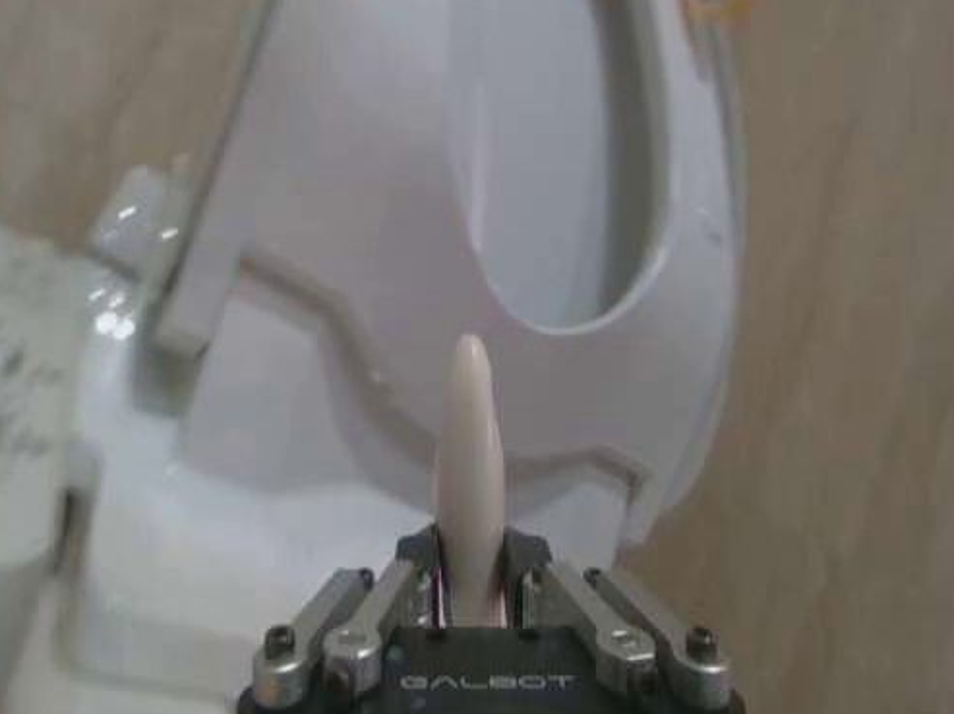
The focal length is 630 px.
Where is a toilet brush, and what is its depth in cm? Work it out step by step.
Pixel: (467, 465)
Opposite edges: (436, 480), (506, 480)
Size in pixels = 506 − 436 = 70 px
Real size ≈ 2.0 cm
Distance from the camera = focal length × real size / size in pixels = 630 × 2.0 / 70 = 18.0 cm
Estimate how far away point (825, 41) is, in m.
0.82
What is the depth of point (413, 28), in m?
0.33
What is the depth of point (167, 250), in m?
0.30
